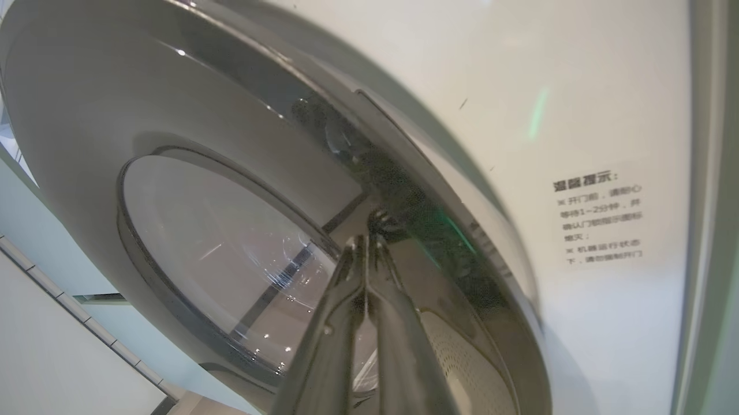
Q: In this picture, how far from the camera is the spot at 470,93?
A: Approximately 8.8 centimeters.
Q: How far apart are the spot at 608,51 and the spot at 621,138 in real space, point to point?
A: Approximately 2.7 centimeters.
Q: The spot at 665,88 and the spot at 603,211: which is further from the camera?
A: The spot at 603,211.
